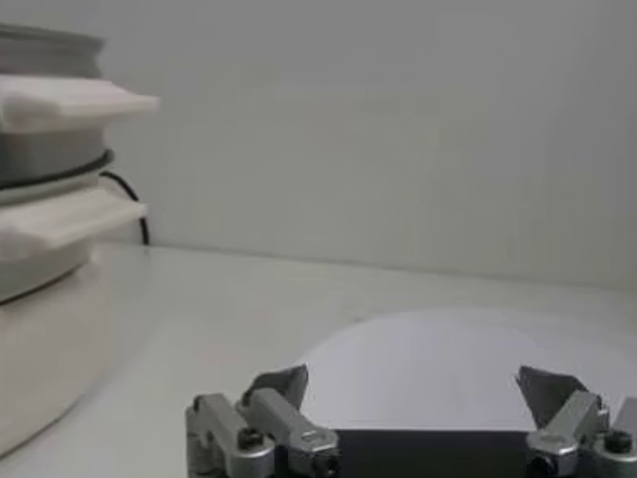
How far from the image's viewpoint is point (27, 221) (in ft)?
0.908

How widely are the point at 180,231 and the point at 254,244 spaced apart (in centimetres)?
9.0

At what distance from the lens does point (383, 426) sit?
1.137 ft

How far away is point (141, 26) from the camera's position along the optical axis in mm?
621

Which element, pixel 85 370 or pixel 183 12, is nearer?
pixel 85 370

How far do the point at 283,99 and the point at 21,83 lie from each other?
36.7 cm

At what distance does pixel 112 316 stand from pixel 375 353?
0.241 metres

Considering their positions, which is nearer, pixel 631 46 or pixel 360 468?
pixel 360 468

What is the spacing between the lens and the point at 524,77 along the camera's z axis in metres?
0.555

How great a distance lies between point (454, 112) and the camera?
22.80 inches

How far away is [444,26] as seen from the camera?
55.9cm

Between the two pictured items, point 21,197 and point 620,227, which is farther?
point 620,227

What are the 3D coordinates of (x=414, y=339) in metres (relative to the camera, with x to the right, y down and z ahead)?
(0.075, 0.078, 0.425)

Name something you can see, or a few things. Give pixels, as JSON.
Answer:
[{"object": "plate", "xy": [520, 356]}]

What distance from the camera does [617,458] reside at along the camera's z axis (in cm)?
13.3

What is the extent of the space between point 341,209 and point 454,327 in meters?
0.232

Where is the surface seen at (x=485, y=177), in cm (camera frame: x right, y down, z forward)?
(18.3, -6.8, 59.1)

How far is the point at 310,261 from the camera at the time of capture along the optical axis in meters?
0.656
